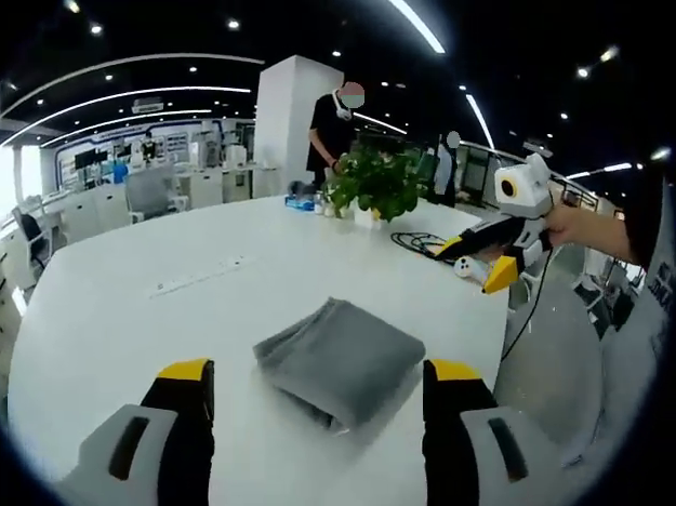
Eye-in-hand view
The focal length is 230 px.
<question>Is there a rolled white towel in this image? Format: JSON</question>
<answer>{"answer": false}</answer>
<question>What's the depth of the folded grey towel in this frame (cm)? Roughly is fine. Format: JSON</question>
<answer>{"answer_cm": 26}</answer>
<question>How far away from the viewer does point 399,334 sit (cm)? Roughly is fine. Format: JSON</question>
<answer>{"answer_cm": 31}</answer>
